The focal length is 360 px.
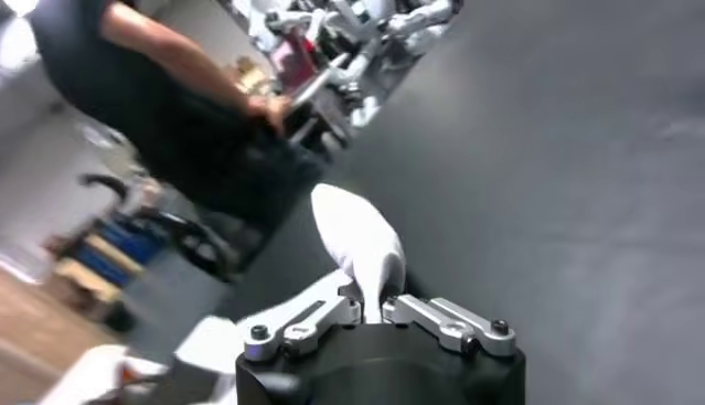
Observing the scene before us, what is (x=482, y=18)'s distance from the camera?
0.62 m

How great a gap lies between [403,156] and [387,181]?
0.145 feet

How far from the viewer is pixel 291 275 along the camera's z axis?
42.3 centimetres

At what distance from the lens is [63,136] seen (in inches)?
166.26

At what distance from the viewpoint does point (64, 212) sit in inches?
172.99

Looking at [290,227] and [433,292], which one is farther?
[290,227]

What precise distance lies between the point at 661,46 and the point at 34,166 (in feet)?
18.40

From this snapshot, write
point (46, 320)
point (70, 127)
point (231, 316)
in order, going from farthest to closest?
1. point (70, 127)
2. point (46, 320)
3. point (231, 316)

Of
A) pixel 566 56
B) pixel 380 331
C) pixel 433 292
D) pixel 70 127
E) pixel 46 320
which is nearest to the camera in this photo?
pixel 380 331

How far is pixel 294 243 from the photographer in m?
0.48

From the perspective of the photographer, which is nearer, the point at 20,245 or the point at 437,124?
the point at 437,124

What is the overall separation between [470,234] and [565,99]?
156 millimetres

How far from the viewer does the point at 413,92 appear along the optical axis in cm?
58.6

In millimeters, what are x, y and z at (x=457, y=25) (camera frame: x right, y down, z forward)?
(200, -337, 689)

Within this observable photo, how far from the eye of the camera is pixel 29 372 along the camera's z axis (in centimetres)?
162.5

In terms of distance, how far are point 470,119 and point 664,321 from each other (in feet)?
0.91

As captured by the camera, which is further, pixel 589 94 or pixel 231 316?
pixel 231 316

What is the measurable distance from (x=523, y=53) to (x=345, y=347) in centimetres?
41.9

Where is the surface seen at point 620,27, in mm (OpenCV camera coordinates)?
(257, -168, 343)

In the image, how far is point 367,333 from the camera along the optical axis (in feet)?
0.54

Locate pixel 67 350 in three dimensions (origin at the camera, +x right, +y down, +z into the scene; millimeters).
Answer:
(-1526, 792, 1923)

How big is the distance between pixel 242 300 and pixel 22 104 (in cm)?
523.6

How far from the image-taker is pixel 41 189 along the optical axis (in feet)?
14.07
